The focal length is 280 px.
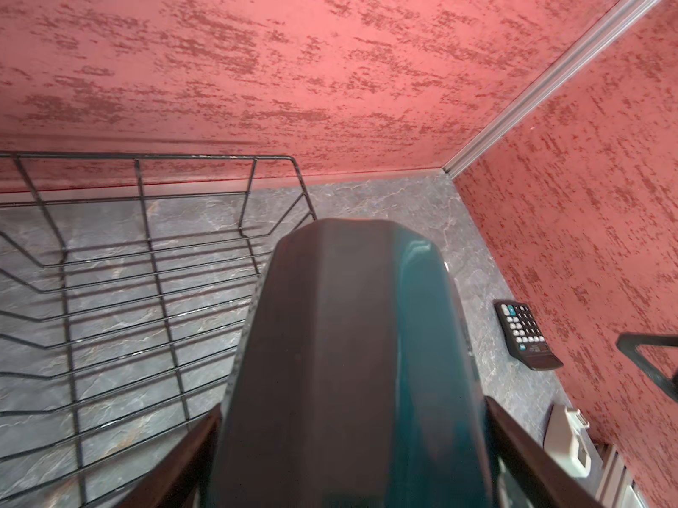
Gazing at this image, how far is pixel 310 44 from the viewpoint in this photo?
312mm

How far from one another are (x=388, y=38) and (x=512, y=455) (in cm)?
40.3

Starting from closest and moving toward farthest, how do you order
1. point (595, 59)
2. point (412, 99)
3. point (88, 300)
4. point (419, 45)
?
1. point (88, 300)
2. point (419, 45)
3. point (412, 99)
4. point (595, 59)

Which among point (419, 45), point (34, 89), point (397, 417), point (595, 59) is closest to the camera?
point (397, 417)

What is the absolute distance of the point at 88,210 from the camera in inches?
13.62

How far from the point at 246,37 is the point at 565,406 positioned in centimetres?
79.9

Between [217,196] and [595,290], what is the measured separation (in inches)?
30.75

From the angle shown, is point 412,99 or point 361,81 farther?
point 412,99

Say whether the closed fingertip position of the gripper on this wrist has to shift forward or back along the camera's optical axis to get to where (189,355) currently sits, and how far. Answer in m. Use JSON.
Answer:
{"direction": "forward", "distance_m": 0.239}

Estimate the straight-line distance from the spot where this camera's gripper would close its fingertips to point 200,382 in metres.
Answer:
0.294

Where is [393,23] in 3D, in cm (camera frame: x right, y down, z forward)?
(6.3, -25.2, 32.8)

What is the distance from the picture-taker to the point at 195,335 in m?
0.341

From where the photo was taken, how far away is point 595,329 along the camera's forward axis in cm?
61.5

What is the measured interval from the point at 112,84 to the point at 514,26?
0.523 meters

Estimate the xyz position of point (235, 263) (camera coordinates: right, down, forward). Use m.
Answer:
(-0.142, 0.012, 0.402)

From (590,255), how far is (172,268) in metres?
0.792

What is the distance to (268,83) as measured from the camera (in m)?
0.335

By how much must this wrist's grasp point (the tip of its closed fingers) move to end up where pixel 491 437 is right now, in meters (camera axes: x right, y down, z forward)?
(0.041, 0.002, -0.011)

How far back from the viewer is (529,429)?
531 mm

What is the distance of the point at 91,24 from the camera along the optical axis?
23.0 centimetres

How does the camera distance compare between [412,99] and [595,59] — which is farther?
[595,59]

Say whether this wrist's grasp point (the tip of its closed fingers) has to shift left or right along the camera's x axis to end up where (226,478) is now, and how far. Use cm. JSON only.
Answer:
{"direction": "left", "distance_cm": 2.8}

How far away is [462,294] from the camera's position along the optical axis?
596mm

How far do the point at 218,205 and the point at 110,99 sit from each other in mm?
164

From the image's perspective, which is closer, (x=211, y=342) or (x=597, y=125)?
(x=211, y=342)

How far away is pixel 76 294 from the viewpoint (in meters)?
0.310

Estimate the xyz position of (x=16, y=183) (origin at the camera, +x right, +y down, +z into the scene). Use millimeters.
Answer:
(-345, -71, 321)
